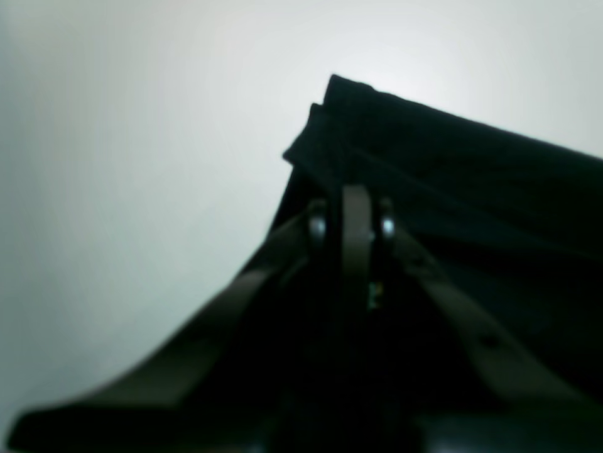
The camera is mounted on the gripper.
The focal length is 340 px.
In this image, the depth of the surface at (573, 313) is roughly 13.6 cm.
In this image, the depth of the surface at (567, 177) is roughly 14.1 cm.
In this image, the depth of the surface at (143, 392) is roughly 5.1 cm.
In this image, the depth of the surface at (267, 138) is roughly 16.0 cm.
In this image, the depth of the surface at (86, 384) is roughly 14.4 cm.
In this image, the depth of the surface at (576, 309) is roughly 13.6 cm.
